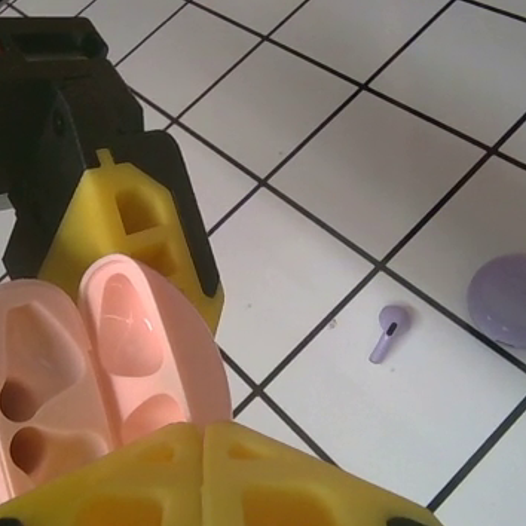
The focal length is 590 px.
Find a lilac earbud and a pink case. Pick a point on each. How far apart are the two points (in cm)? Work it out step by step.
Lilac earbud: pixel (393, 317), depth ≈ 31.9 cm
Pink case: pixel (52, 382), depth ≈ 10.2 cm
Difference in the image plane ≈ 13.5 cm
Depth difference = 31.9 − 10.2 = 21.7 cm
Distance = √(difference in the image plane² + depth difference²) = √(13.5² + 21.7²) = 25.6 cm
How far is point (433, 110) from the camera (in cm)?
37.9
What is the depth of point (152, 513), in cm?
7.0
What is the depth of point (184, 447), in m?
0.081
